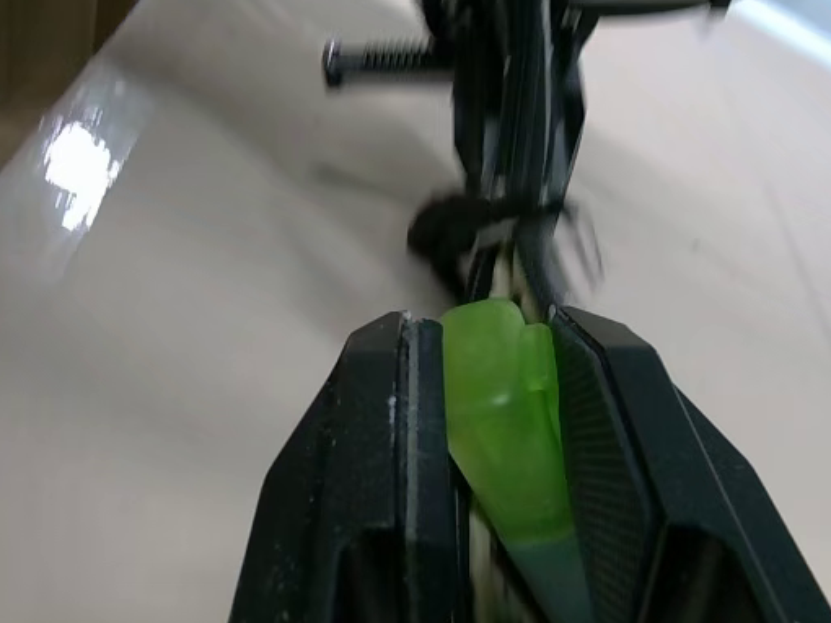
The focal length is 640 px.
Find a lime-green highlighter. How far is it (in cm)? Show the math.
Position in the image: (504, 436)
Edges: (488, 301), (527, 587)
Size in pixels = √((527 − 488)² + (587 − 301)²) = 289 px
Physical size ≈ 4.0 cm
Distance from the camera = focal length × physical size ÷ size in pixels = 640 × 4.0 ÷ 289 = 8.9 cm
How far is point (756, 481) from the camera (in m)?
0.06
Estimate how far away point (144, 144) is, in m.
0.23
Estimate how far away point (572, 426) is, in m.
0.08
